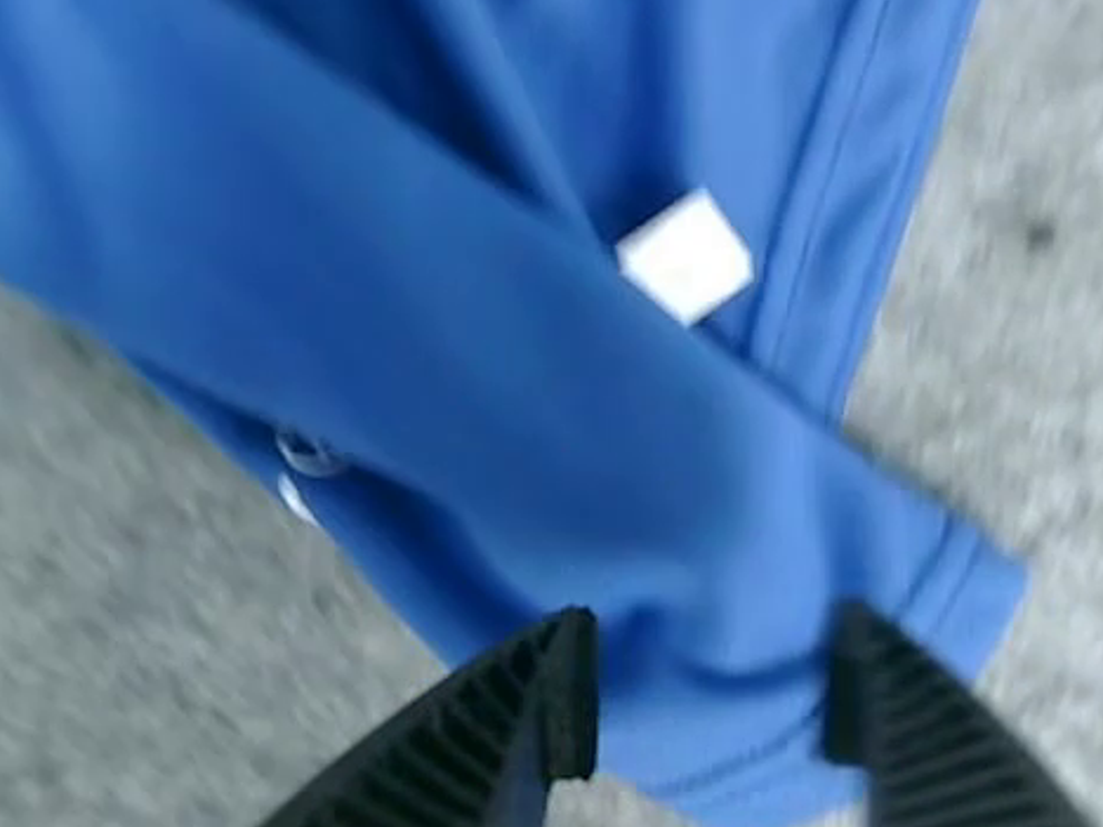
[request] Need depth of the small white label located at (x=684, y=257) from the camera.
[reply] 18.4 centimeters
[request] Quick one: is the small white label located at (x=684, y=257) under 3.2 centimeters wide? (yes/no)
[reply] yes
